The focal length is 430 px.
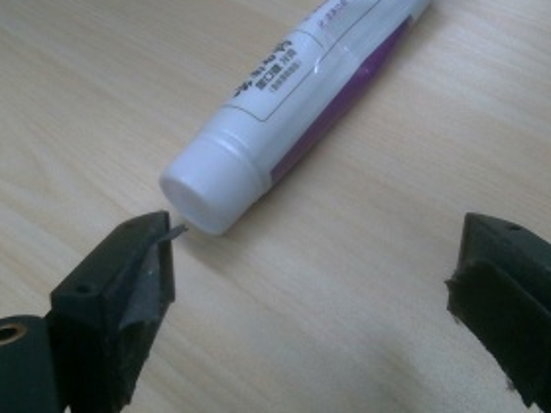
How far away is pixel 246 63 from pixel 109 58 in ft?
0.204

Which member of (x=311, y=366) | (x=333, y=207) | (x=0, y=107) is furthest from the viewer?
(x=0, y=107)

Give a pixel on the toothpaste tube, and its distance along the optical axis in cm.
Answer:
(311, 81), 14.7 cm

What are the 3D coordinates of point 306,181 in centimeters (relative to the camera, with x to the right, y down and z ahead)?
(1.1, -0.9, 15.8)

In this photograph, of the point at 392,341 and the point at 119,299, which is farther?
the point at 392,341

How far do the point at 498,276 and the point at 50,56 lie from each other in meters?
0.200

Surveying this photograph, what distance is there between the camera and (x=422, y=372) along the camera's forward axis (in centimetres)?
12.4

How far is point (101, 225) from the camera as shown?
149 millimetres

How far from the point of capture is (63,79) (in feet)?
0.607

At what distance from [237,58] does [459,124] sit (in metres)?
0.099

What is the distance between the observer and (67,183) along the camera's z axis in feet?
0.517

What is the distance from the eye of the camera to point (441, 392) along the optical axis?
0.121 m

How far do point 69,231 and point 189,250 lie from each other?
0.043 m

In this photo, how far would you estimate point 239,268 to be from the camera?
0.461 ft

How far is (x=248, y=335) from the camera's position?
0.425ft

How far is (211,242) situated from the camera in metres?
0.145

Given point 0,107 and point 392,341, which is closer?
point 392,341

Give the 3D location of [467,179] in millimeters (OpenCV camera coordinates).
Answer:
(71, -10, 158)
